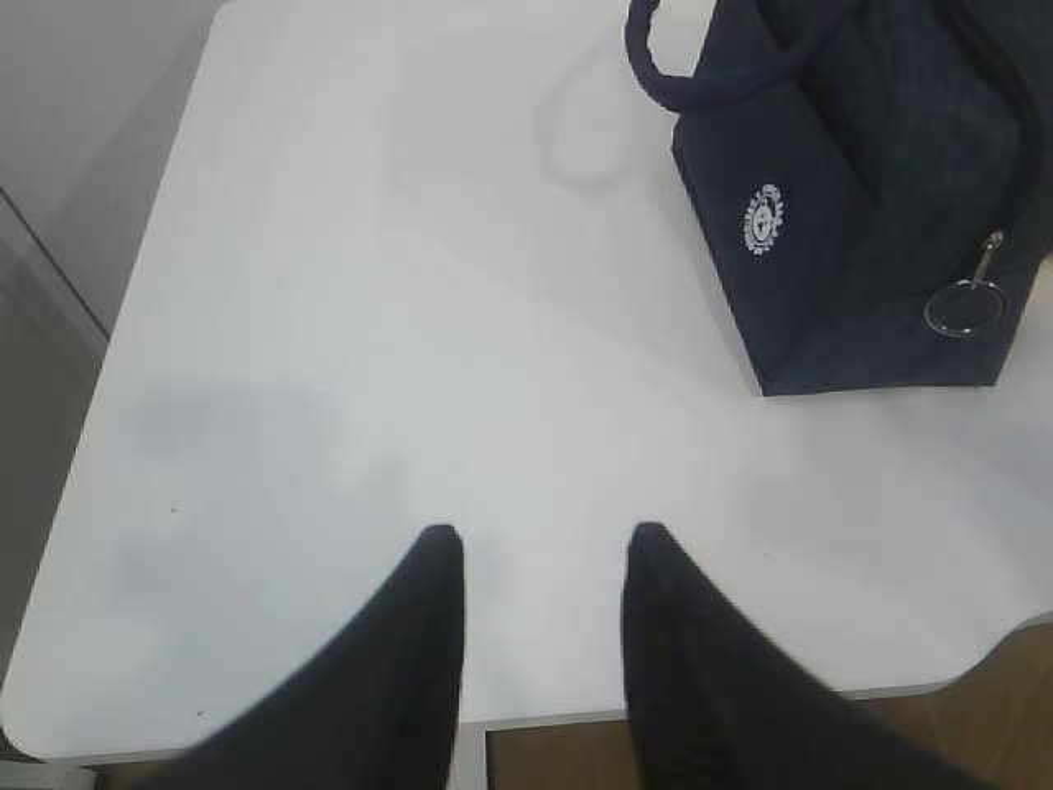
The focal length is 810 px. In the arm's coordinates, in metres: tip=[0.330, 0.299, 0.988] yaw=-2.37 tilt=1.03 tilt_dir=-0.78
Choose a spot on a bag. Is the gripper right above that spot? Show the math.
Bag: at (856, 196)
Where the gripper would land: below the picture
Gap right in the picture ≈ 0.124 m
Gap up in the picture ≈ 0.205 m
Picture right, in the arm's axes = (cos(yaw), sin(yaw)) = (cos(-2.37), sin(-2.37)) = (-0.717, -0.697)
Picture up, in the arm's axes = (-sin(yaw), cos(yaw)) = (0.697, -0.717)
Move = gap right · picture right + gap up · picture up = 0.124 · (-0.717, -0.697) + 0.205 · (0.697, -0.717) = (0.054, -0.233) m
Target = tip + move = (0.330, 0.299) + (0.054, -0.233) = (0.384, 0.066) m
Length of the move = √(0.054² + (-0.233)²) = 0.239 m
Lined up (within 0.02 m)? 0.239 ≥ 0.02, so no
